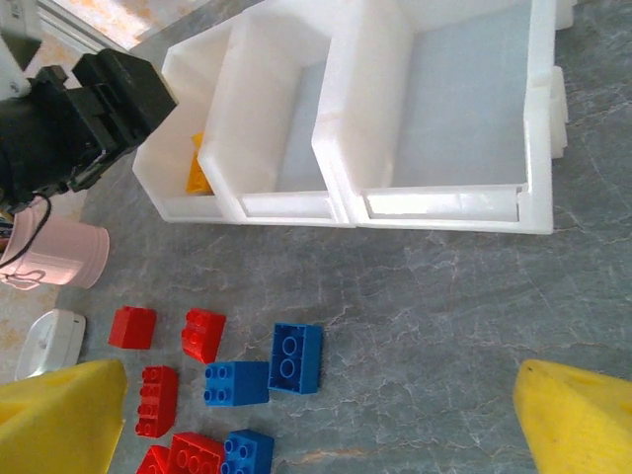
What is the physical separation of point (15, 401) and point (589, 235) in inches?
9.83

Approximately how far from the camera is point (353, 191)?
25.3cm

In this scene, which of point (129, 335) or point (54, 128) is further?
point (129, 335)

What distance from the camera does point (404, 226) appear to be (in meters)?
0.243

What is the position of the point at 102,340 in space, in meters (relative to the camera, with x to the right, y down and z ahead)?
(-0.278, 0.136, 0.489)

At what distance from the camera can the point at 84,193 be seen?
2.173 ft

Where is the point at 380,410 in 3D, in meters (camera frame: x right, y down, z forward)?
(0.040, 0.117, 0.254)

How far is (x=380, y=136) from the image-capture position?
28.0 centimetres

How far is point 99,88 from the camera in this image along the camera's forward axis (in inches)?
9.64

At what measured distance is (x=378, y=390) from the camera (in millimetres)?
258

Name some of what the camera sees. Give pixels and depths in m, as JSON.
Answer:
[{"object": "blue brick", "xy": [295, 357], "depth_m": 0.285}]

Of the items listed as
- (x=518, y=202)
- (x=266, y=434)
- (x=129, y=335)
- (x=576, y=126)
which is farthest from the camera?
(x=129, y=335)

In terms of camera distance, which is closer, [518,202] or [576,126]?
[518,202]

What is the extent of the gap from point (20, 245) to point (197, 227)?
0.225 metres

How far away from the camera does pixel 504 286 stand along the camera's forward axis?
0.230 metres

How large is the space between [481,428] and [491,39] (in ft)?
0.845

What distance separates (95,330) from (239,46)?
407 mm

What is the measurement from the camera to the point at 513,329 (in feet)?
0.725
